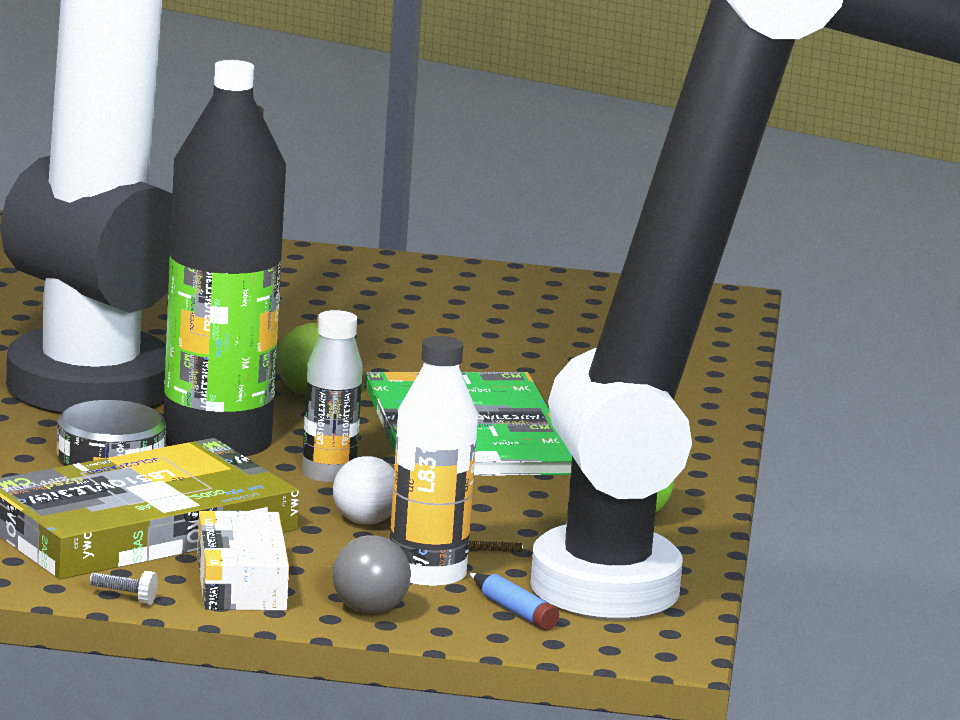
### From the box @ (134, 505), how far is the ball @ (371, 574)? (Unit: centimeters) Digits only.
21

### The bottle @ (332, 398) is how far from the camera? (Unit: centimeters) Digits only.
283

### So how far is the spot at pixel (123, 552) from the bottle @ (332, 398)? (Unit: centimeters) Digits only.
25

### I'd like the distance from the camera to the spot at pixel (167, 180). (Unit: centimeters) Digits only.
574

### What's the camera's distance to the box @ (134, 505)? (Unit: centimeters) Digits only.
270

